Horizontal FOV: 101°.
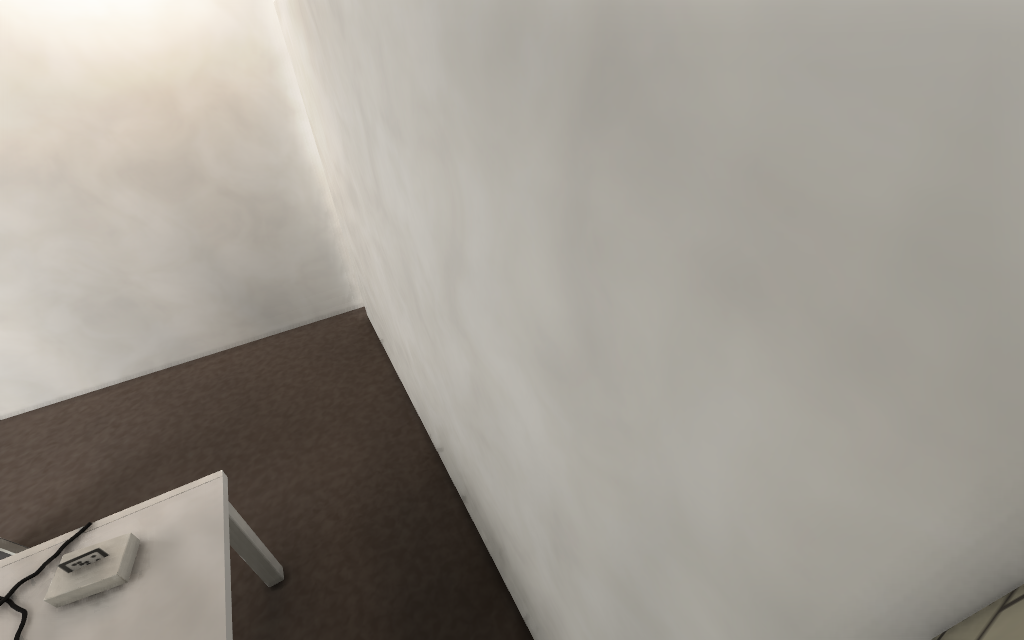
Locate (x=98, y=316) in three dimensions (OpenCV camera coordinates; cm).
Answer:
(-265.1, -2.2, 269.4)

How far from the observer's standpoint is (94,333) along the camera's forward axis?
8.957 ft

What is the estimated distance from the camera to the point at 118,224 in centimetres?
251.0

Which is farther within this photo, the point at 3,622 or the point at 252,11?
the point at 252,11

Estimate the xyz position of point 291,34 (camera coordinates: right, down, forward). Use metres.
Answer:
(-1.077, -1.394, 2.052)

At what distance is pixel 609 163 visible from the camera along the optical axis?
0.429m

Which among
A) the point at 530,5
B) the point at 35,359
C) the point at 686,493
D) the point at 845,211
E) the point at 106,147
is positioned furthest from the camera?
the point at 35,359

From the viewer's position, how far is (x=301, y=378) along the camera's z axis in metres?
2.927

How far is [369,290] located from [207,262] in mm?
1153

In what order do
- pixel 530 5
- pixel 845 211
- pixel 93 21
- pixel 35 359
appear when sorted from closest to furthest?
pixel 845 211
pixel 530 5
pixel 93 21
pixel 35 359

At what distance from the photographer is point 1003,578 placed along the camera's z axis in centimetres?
25.2

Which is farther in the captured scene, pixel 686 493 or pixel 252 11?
pixel 252 11

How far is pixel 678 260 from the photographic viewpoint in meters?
0.392

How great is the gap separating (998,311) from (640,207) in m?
0.254

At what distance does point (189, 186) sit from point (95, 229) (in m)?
0.558

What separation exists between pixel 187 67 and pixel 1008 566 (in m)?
3.312

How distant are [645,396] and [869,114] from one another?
34.2 cm

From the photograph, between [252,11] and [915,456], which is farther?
[252,11]

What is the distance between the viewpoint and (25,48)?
2.005 metres

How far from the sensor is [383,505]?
2.159 m

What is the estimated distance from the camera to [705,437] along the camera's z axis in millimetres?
438

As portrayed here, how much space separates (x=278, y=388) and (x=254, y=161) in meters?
1.491

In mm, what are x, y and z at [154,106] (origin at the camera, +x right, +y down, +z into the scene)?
(-1981, -1183, 2329)
